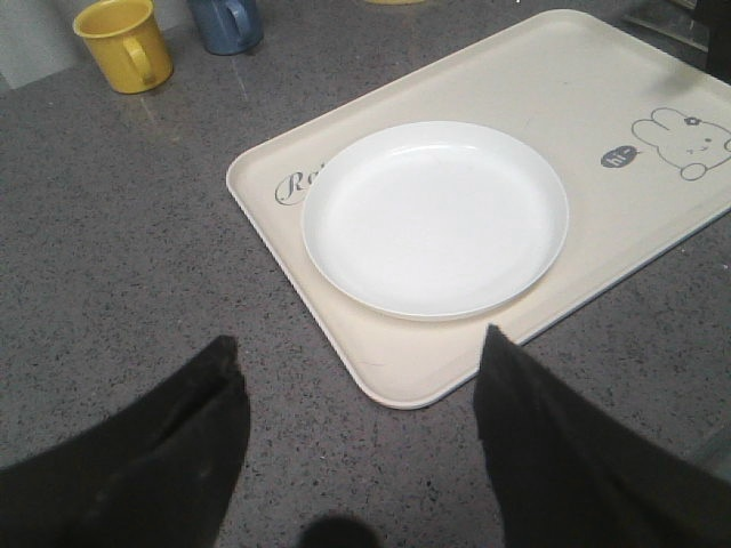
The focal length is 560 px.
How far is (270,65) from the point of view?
572 mm

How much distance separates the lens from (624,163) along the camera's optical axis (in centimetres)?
42.3

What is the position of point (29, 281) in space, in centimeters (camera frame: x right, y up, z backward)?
(-25.1, -2.4, -42.0)

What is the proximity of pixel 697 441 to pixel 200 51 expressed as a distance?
563 millimetres

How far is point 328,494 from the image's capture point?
297 mm

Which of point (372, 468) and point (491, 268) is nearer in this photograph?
point (372, 468)

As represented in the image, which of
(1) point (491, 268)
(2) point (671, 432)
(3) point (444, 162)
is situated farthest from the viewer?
(3) point (444, 162)

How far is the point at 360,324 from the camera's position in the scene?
36.0 centimetres

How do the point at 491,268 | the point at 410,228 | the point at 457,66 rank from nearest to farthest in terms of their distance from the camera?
1. the point at 491,268
2. the point at 410,228
3. the point at 457,66

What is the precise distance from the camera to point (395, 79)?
53.1 centimetres

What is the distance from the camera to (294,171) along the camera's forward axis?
1.511 feet

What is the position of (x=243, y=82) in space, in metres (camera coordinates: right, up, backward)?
(-0.122, 0.165, -0.558)

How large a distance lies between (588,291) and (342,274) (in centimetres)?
15.8

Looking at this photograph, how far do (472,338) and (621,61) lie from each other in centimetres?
31.8

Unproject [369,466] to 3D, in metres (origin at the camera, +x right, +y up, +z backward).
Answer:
(0.002, -0.118, -0.304)

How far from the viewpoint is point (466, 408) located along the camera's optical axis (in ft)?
1.042

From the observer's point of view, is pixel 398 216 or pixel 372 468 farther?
pixel 398 216

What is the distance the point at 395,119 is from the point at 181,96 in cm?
22.2

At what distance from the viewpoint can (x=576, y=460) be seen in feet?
0.252

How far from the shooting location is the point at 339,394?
0.332 metres

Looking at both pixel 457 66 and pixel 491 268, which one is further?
pixel 457 66

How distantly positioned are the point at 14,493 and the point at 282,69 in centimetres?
54.6

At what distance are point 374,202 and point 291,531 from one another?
22.9cm
